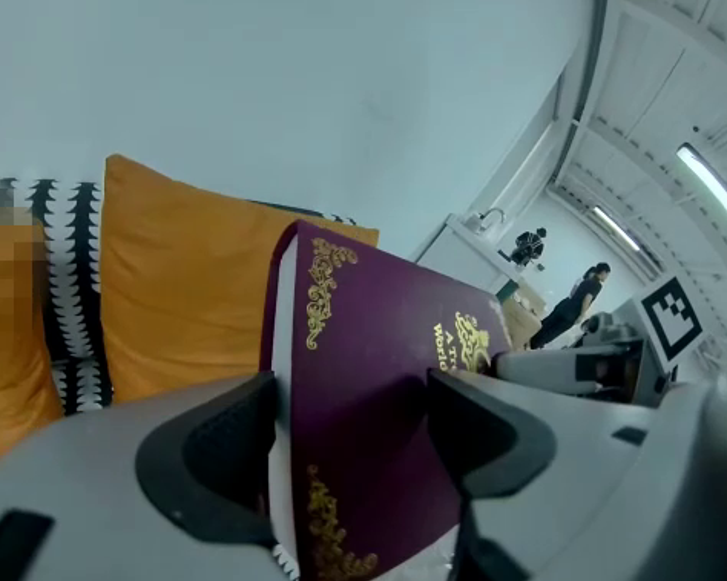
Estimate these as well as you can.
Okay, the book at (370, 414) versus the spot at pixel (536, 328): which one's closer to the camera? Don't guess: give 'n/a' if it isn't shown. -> the book at (370, 414)
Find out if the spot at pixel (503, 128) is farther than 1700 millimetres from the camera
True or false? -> false
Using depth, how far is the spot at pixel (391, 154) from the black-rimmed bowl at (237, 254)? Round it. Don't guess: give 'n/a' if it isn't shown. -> n/a
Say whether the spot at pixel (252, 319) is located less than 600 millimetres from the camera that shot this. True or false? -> true
